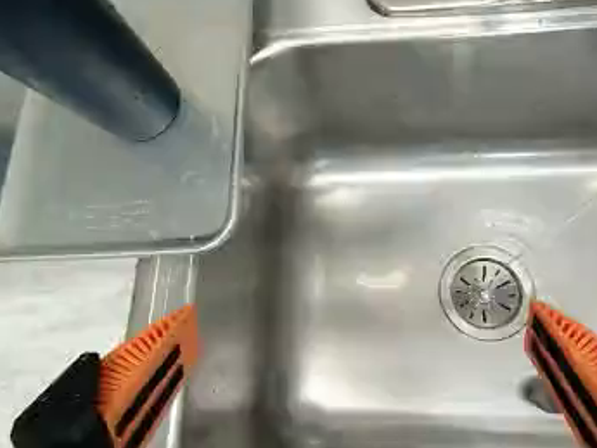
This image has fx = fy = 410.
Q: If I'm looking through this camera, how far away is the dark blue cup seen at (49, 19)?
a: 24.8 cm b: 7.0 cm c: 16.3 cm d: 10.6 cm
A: a: 24.8 cm
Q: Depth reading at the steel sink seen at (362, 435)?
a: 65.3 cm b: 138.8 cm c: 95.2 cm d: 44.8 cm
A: d: 44.8 cm
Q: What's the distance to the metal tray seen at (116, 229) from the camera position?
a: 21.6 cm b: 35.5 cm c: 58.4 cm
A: b: 35.5 cm
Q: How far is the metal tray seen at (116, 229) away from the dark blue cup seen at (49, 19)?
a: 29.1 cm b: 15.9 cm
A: b: 15.9 cm
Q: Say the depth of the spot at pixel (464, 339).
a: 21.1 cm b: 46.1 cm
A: b: 46.1 cm
